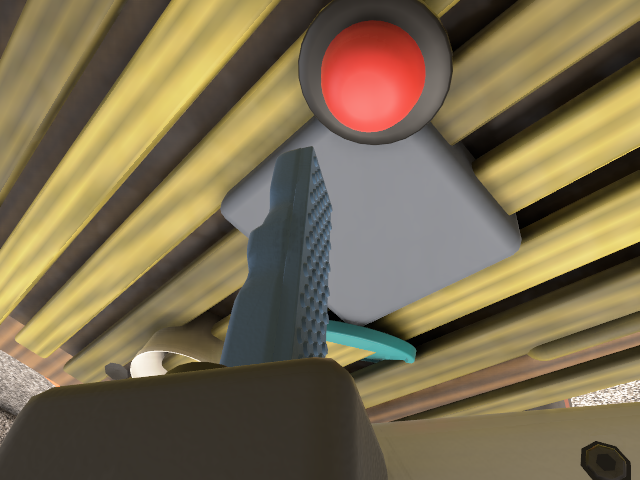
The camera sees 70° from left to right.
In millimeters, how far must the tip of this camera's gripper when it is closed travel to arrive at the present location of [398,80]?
75

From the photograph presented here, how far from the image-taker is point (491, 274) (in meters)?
0.300

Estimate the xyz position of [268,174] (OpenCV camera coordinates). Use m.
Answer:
(-0.030, -0.039, 0.268)

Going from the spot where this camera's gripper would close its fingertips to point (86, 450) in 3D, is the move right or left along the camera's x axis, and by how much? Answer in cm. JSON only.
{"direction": "left", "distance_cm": 2.0}

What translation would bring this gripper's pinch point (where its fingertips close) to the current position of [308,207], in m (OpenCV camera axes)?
(-0.004, 0.011, -0.026)

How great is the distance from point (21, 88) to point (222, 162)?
0.133m

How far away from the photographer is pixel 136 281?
0.418m

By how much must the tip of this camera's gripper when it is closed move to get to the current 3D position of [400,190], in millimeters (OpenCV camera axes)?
(44, -9, 120)

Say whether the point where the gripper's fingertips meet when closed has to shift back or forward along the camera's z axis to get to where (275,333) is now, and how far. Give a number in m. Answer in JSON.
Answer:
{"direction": "back", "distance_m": 0.054}

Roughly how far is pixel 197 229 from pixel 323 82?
0.656ft

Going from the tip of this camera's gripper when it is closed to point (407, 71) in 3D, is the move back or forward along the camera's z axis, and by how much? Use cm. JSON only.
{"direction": "forward", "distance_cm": 5.2}

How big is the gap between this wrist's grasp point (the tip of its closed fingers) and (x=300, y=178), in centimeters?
2.0

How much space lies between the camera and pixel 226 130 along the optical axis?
273 mm

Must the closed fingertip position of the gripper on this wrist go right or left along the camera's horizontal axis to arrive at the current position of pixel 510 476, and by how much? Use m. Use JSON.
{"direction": "right", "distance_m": 0.018}

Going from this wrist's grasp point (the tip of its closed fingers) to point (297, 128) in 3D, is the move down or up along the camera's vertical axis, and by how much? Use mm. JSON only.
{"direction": "up", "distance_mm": 45}

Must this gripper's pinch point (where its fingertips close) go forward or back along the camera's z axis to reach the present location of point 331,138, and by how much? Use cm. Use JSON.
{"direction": "forward", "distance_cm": 10.8}

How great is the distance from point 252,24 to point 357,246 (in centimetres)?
13.9

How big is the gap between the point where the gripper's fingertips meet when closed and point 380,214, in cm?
13.7

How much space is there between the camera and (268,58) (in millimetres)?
266

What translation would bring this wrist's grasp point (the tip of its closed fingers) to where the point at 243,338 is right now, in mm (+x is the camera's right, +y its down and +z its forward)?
(-15, 37, -54)
